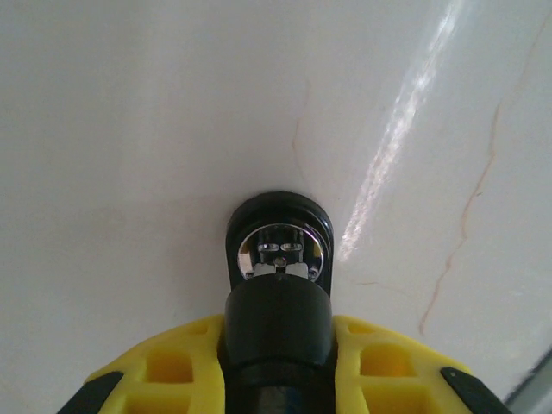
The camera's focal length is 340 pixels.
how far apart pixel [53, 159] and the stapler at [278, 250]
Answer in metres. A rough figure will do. Roughly 0.08 m in a straight line.
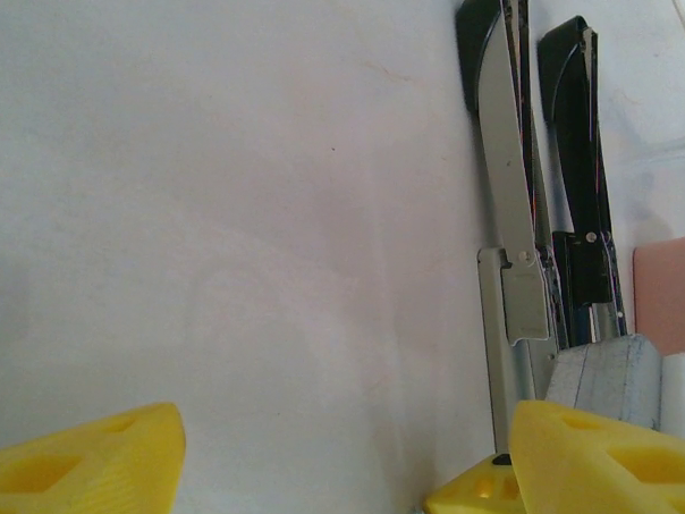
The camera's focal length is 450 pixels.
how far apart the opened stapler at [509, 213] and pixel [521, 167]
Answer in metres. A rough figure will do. Roughly 0.02 m in a straight line.
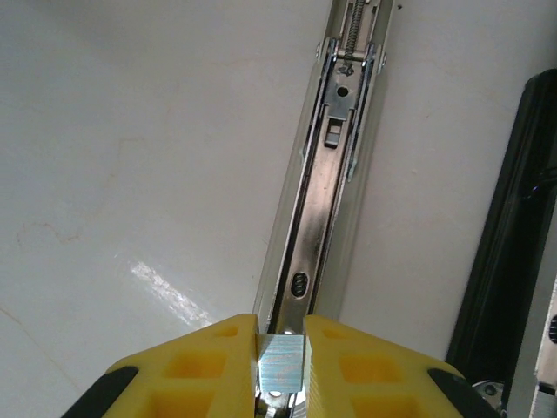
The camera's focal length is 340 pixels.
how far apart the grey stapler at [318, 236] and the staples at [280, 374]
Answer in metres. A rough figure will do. Roughly 0.05 m in a straight line.
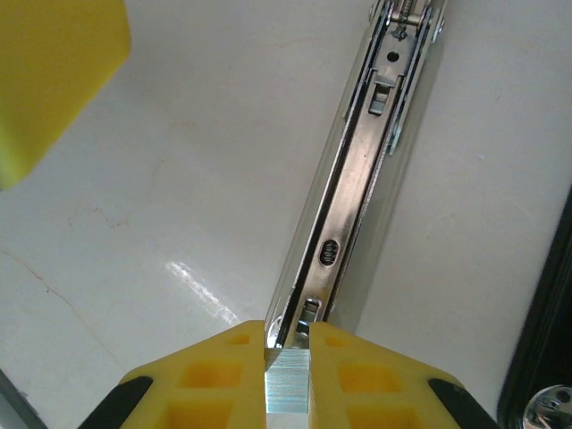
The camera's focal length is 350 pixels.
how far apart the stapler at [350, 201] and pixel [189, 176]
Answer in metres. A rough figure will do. Roughly 0.08 m in a straight line.
